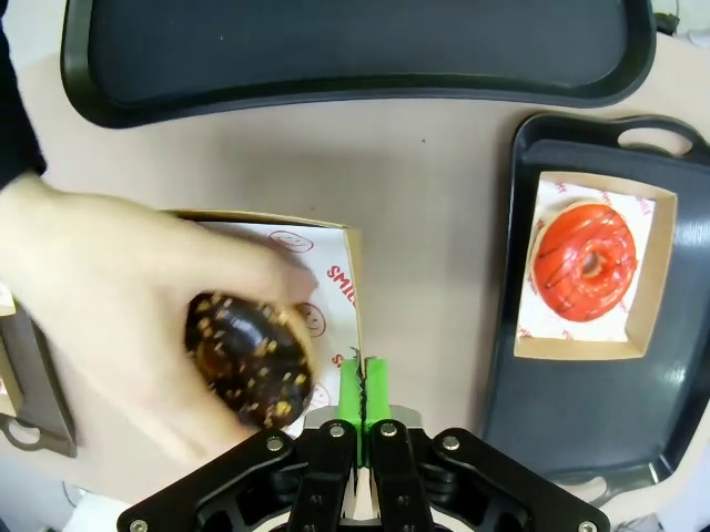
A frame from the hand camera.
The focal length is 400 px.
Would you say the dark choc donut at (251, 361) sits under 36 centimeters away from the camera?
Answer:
Yes
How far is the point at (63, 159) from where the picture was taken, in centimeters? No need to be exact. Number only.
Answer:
32
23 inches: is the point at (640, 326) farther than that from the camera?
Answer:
No
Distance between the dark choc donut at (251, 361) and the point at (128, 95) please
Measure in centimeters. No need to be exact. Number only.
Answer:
29
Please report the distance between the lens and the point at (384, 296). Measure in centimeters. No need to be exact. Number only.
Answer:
33
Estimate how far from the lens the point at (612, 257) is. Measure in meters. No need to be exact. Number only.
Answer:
0.26
